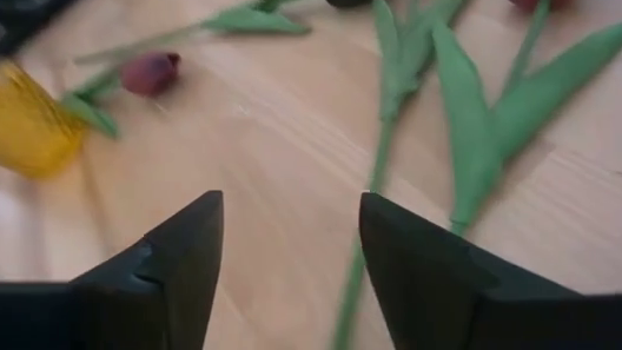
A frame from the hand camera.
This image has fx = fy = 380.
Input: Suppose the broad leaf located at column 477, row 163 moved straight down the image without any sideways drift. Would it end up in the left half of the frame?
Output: no
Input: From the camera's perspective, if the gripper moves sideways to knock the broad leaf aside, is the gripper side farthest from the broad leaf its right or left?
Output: left
